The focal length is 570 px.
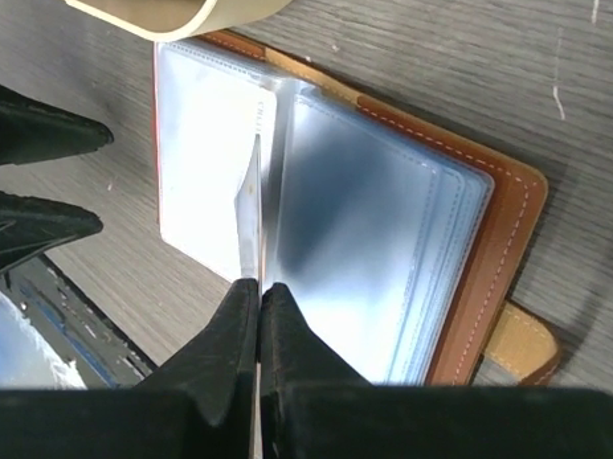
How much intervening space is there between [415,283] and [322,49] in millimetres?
76

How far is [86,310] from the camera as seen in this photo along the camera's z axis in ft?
1.350

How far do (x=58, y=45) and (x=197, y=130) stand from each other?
0.138 meters

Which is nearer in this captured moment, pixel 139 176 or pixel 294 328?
pixel 294 328

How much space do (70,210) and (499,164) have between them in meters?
0.179

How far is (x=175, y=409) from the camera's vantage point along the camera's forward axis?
37 mm

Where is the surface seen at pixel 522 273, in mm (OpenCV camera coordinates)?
(58, 12, 158)

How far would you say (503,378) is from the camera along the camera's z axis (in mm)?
176

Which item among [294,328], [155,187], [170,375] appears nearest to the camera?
[170,375]

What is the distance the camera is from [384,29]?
0.519 ft

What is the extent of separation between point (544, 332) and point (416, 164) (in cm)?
5.7

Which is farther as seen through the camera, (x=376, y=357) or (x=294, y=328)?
(x=376, y=357)

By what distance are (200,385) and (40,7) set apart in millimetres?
283

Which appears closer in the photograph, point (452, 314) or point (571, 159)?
point (571, 159)

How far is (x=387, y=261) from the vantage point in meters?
0.168

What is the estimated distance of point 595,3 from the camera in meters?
0.122

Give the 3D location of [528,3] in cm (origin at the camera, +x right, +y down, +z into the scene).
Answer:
(5.0, -5.1, 13.1)

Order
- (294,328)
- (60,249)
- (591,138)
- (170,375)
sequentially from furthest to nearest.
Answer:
(60,249) → (591,138) → (294,328) → (170,375)

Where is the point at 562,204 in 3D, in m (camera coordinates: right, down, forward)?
(0.062, -0.006, 0.144)

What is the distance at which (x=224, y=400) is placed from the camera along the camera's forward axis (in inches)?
2.84

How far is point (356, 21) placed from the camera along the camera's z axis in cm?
16.3

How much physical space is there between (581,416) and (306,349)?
6.3 centimetres

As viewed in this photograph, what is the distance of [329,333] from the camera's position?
0.197m
